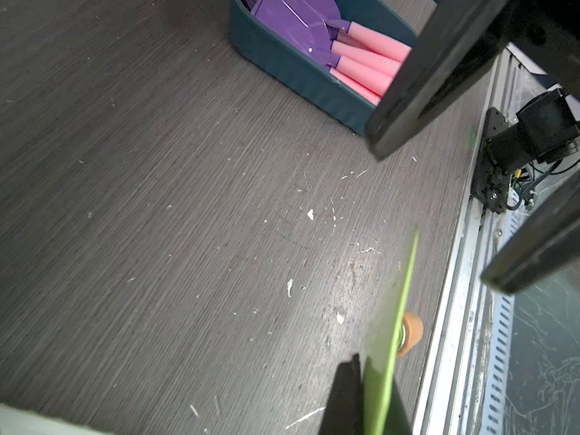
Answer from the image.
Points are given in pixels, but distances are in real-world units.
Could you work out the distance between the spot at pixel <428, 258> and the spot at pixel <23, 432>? Around 35.7 centimeters
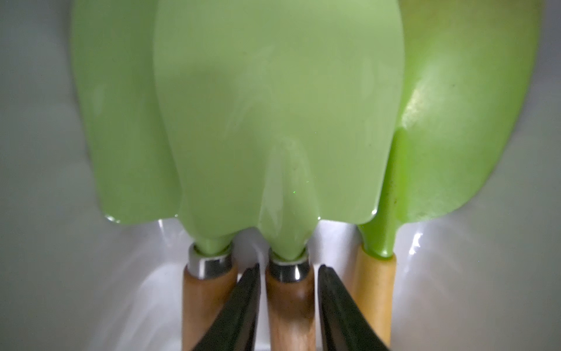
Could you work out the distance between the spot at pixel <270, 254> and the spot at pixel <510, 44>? Around 11.1 centimeters
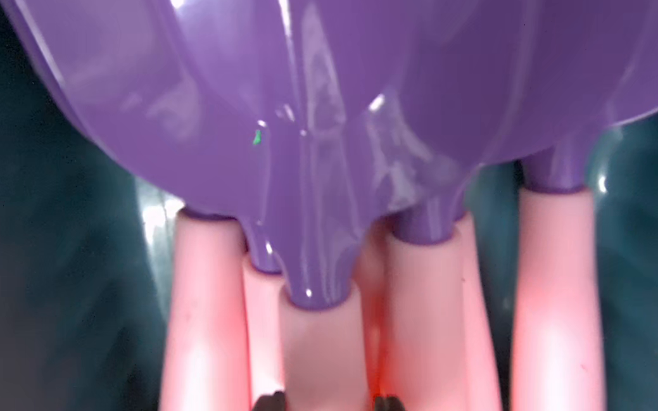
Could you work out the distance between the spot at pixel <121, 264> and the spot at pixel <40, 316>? Around 2.6 centimeters
